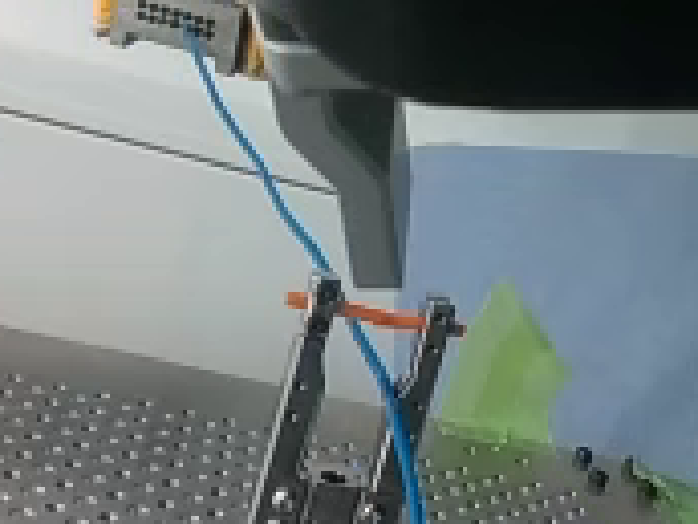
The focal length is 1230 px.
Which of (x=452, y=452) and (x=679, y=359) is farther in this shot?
(x=679, y=359)

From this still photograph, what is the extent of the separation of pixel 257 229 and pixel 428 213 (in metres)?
0.165

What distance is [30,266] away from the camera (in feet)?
3.653

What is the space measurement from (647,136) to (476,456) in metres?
0.759

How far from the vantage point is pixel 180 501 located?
0.527m

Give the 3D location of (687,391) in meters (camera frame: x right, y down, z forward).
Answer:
(0.247, 0.096, 0.885)

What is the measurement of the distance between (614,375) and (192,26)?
54.2 centimetres

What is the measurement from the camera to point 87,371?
631 millimetres

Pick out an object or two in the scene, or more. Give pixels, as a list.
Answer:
- orange band (363,314)
- clip post (338,456)

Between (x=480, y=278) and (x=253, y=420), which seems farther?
(x=480, y=278)

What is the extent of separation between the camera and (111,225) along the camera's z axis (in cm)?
110.9

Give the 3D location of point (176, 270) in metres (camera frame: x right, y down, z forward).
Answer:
(-0.150, 0.007, 1.123)

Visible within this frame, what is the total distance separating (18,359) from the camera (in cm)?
62.6

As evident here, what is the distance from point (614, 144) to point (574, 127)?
0.048 m

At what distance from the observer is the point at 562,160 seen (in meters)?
1.117

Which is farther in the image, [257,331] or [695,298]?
[257,331]

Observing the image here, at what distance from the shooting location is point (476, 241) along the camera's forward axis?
101.4 centimetres

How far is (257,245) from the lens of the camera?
112.2 centimetres
